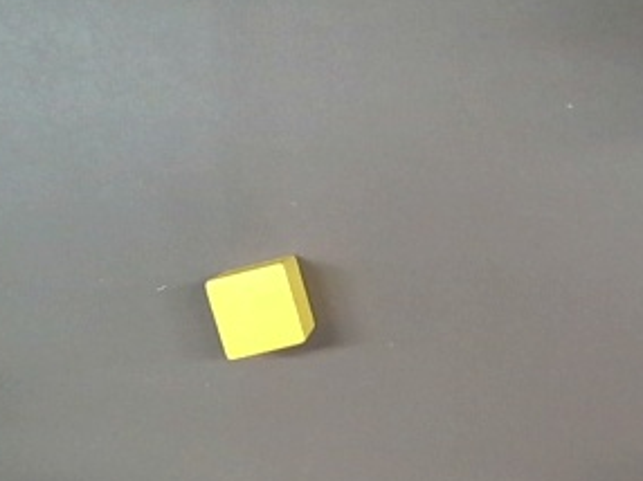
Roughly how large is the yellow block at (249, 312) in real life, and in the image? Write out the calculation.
Actual size ~ 5.8 cm
Endpoints: (215, 322), (308, 297)
Size in pixels = sqrt((308 - 215)**2 + (322 - 297)**2) = 96 px
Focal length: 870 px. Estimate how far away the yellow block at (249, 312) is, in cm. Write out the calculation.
Depth = focal length * actual size / size in pixels = 870 * 5.8 / 96 = 52.6 cm
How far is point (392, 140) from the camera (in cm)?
53.8
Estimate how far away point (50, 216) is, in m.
0.554
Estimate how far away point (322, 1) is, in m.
0.519
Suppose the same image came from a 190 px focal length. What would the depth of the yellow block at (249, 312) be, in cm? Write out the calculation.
Depth = focal length * actual size / size in pixels = 190 * 5.8 / 96 = 11.5 cm
